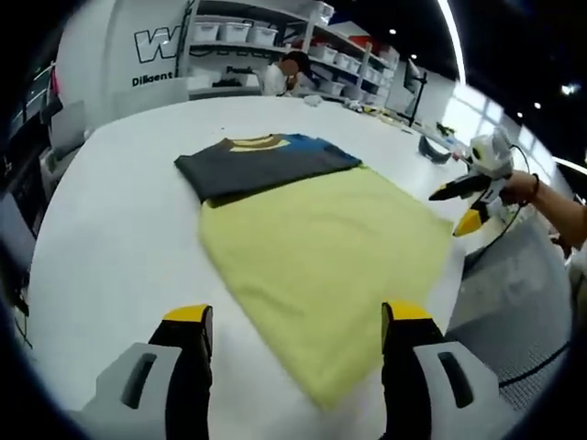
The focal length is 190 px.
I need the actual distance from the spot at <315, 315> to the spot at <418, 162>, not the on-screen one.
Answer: Approximately 26.2 inches
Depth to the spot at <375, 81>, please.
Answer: Approximately 126.4 inches
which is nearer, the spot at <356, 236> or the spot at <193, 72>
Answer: The spot at <356, 236>
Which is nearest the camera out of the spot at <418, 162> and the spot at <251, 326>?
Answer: The spot at <251, 326>
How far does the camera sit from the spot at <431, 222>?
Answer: Approximately 11.8 inches
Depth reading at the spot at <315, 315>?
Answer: Approximately 5.9 inches
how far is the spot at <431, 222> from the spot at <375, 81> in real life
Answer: Approximately 175.1 inches
